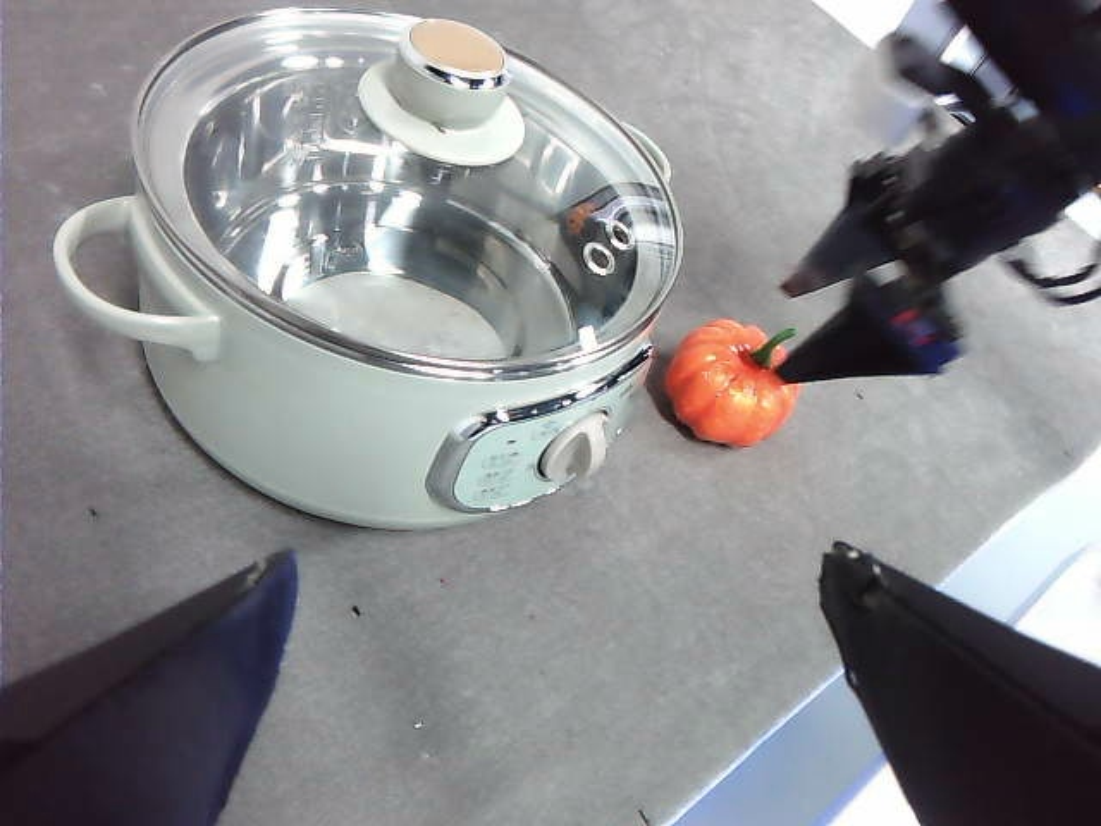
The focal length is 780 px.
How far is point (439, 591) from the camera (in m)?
0.39
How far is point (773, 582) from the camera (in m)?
0.45
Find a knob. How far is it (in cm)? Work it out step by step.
Pixel: (575, 455)
Opposite edges: (540, 473), (604, 435)
Size in the image = √((604 - 540)² + (473 - 435)²) = 74 px
True size ≈ 3.3 cm
Distance = focal length × true size / size in the image = 780 × 3.3 / 74 = 34.8 cm
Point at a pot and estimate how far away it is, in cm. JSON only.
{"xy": [406, 250], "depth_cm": 48.2}
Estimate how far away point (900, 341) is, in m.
0.39
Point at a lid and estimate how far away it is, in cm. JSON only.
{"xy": [406, 197], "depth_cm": 45.3}
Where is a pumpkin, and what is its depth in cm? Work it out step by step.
Pixel: (725, 388)
Opposite edges: (668, 371), (797, 393)
Size in the image = √((797 - 668)² + (393 - 371)²) = 131 px
True size ≈ 8.1 cm
Distance = focal length × true size / size in the image = 780 × 8.1 / 131 = 48.2 cm
